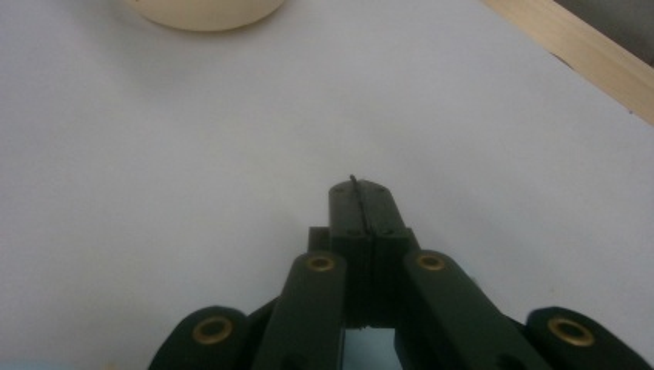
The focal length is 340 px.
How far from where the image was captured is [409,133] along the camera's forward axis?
0.17m

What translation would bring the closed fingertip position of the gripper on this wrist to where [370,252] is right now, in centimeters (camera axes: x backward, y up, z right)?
(3.4, -0.9, 0.2)

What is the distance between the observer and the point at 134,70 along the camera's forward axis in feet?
0.53

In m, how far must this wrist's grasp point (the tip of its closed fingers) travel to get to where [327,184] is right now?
0.04

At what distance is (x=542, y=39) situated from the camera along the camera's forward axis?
254 millimetres

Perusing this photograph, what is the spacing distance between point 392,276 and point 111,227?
0.11m

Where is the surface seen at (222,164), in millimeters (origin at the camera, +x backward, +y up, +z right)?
(-148, 9, -46)

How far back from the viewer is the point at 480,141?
176mm

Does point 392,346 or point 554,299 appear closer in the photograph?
point 392,346

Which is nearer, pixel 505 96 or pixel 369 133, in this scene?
pixel 369 133

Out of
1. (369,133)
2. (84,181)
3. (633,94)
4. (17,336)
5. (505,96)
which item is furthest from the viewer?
(633,94)

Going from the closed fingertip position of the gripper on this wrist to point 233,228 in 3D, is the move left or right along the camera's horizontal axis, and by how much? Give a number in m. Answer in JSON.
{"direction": "left", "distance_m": 0.047}

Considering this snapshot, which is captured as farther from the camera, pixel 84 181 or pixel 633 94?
pixel 633 94

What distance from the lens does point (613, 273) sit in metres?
0.15

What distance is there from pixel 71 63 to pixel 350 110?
13.6 cm

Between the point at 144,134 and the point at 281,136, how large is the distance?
0.06m

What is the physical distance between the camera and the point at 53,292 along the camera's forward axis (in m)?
0.12

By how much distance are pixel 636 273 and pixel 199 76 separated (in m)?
0.23

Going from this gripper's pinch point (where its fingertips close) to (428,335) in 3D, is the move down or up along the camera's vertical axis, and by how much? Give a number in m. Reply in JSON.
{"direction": "down", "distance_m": 0.020}

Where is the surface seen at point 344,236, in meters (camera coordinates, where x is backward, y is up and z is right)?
(-0.077, -0.012, 0.004)

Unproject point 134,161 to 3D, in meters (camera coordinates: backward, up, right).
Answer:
(-0.143, 0.010, -0.082)

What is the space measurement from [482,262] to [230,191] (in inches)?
4.49

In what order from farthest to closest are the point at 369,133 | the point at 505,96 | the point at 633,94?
the point at 633,94, the point at 505,96, the point at 369,133

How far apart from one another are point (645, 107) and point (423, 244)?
214 millimetres

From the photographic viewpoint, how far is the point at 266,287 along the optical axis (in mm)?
129

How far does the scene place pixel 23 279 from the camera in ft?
0.39

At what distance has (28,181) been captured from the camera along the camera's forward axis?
0.13 meters
